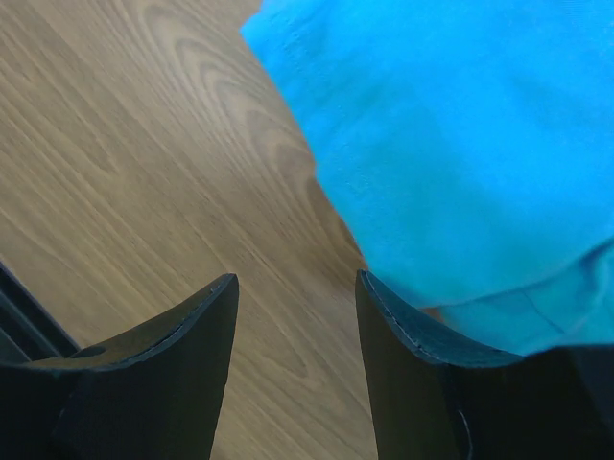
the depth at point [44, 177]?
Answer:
8 inches
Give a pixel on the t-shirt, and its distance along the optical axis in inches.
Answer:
[460, 125], 5 inches
